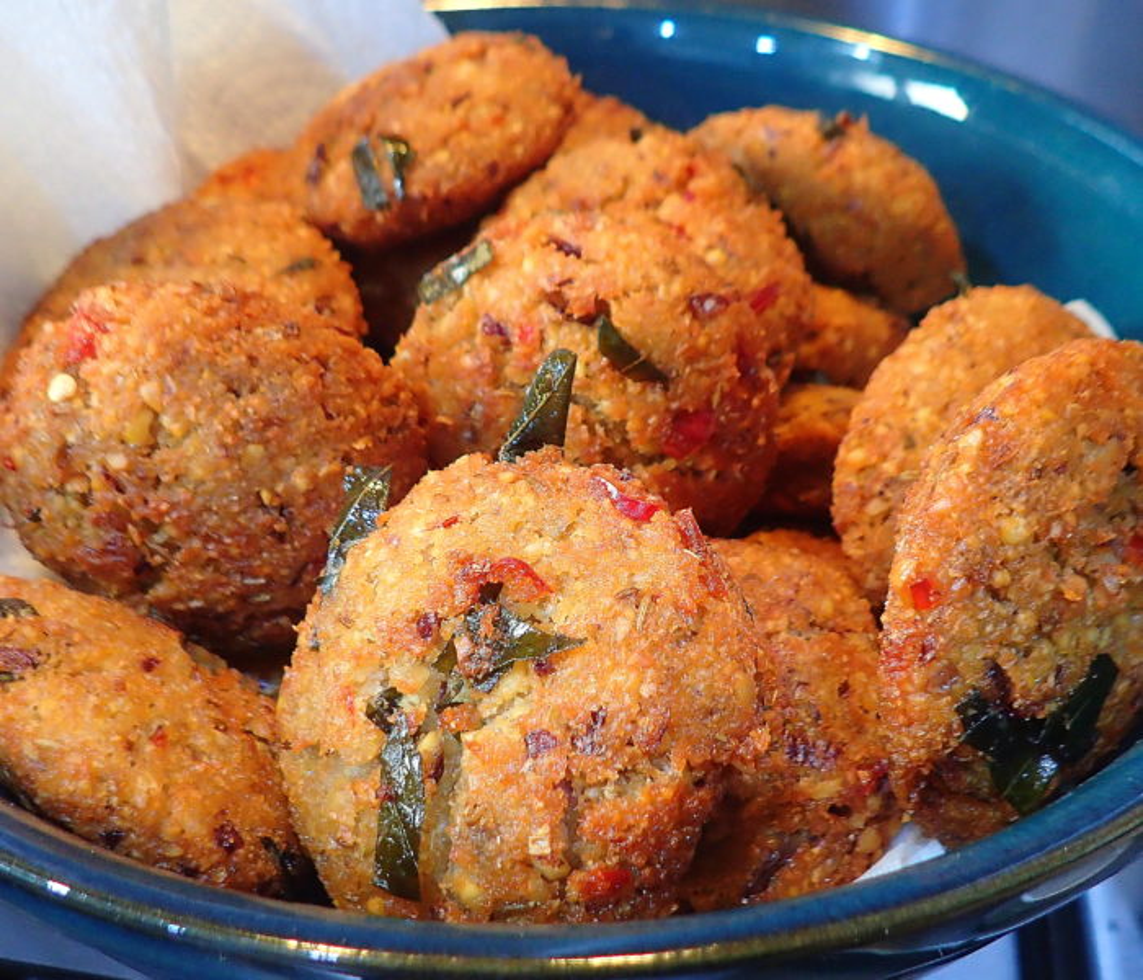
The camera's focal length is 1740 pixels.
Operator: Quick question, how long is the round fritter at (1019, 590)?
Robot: Around 53 mm.
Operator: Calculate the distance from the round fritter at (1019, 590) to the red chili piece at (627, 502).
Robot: Around 42 mm.
